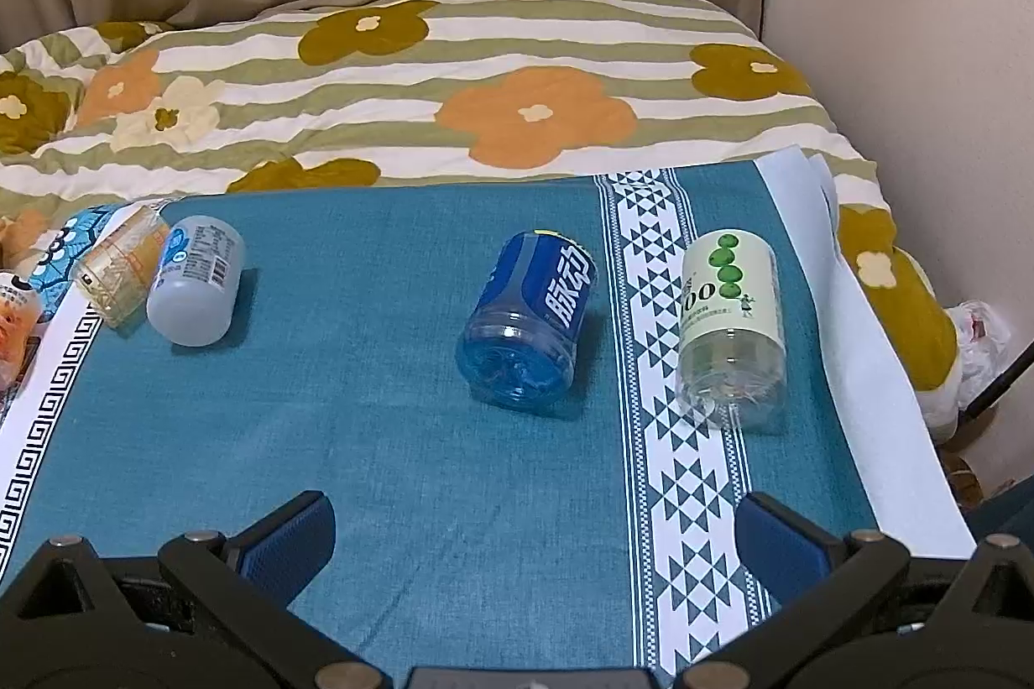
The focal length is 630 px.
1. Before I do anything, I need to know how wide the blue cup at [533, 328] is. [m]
0.059 meters.
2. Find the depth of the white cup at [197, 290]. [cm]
36.0 centimeters.
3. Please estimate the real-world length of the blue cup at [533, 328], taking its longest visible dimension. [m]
0.104 meters.
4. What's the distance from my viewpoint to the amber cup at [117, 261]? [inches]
14.9 inches.
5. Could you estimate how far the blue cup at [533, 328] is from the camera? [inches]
12.7 inches.
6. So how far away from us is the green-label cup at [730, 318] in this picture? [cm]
32.2 centimeters.
